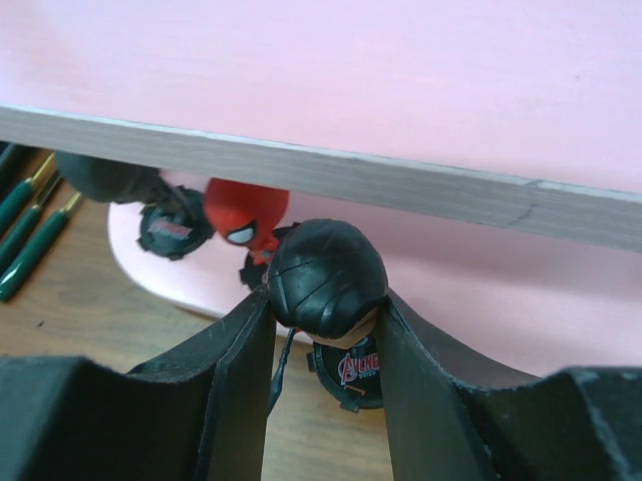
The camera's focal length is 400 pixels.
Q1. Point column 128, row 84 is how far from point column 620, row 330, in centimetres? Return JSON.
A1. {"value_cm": 24.4}

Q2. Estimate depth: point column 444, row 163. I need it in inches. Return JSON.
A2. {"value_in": 2.8}

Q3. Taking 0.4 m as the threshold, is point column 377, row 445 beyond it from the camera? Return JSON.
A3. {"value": false}

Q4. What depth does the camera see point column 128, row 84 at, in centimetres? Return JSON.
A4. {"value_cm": 9.1}

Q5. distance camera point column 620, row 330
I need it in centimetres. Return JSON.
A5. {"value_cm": 20.5}

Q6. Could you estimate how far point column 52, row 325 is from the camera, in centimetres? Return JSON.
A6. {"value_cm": 28.5}

